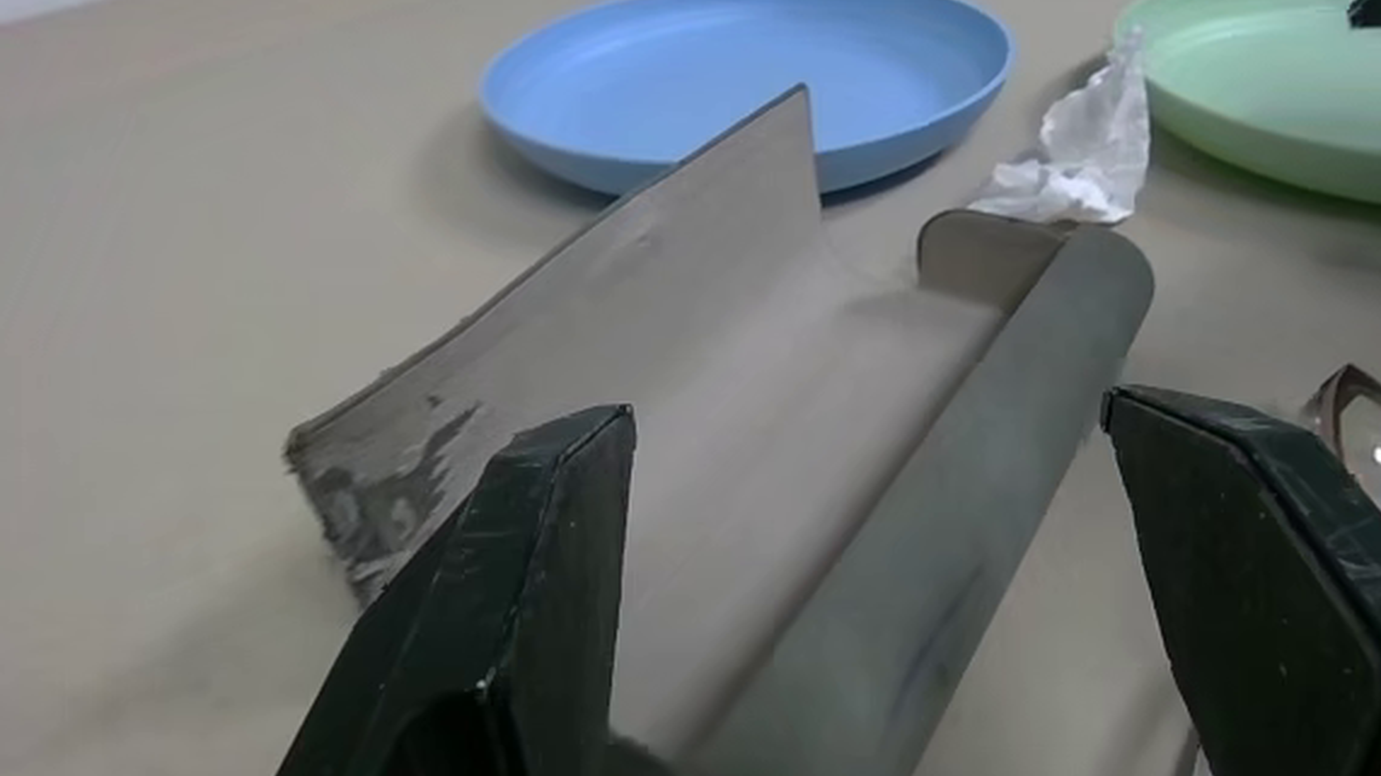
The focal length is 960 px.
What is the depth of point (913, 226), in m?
0.26
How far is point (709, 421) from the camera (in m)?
0.20
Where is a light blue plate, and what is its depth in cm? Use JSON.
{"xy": [620, 88], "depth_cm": 35.1}
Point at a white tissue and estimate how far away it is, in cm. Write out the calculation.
Position in the image: (1082, 172)
Edge pixels: (1047, 111), (1136, 192)
Size in pixels = sqrt((1136 - 1047)^2 + (192 - 111)^2) = 120 px
True size: about 3.3 cm
Depth = focal length * true size / size in pixels = 960 * 3.3 / 120 = 26.4 cm
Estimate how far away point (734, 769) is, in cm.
11.2
